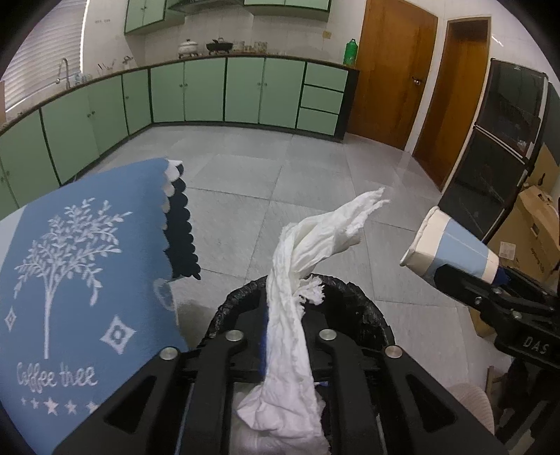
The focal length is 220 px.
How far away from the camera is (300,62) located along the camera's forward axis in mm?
1359

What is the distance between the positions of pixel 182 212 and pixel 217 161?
1.044m

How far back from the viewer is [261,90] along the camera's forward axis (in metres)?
1.594

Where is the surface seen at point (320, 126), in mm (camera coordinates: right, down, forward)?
(370, -1033, 1771)

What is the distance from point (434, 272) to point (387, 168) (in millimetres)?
1825

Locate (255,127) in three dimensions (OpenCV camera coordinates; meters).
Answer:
(-0.237, -1.072, 1.881)

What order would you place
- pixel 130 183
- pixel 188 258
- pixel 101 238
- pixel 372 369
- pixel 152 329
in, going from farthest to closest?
pixel 188 258 > pixel 130 183 > pixel 101 238 > pixel 152 329 > pixel 372 369

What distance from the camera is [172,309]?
164 mm

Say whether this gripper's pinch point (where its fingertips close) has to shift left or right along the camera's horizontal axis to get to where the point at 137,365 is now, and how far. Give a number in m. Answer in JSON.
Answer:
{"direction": "left", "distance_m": 0.095}

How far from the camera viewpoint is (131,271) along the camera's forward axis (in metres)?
0.151

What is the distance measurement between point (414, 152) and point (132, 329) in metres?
2.824

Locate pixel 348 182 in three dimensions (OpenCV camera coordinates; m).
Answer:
(0.451, -0.369, 1.327)

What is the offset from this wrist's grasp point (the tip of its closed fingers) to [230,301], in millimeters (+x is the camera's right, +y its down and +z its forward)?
(-88, 77, 235)

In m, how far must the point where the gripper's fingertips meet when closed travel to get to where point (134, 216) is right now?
0.182

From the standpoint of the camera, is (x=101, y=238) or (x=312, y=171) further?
(x=312, y=171)

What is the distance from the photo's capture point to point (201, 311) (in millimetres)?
636

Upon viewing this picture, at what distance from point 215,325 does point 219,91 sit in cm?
206.2

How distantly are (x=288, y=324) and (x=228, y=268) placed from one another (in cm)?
71.9

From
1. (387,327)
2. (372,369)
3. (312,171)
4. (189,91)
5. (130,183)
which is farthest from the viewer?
(189,91)

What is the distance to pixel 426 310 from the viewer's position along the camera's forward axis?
0.707 meters

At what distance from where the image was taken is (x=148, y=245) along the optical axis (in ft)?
0.584

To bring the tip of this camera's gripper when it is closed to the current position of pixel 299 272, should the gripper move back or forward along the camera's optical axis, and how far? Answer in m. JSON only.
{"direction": "back", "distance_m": 0.024}

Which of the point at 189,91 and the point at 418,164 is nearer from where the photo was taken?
the point at 189,91

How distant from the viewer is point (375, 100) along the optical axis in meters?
1.881

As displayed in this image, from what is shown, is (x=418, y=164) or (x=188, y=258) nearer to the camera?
(x=188, y=258)

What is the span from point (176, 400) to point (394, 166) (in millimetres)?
2117

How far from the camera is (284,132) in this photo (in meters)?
1.867
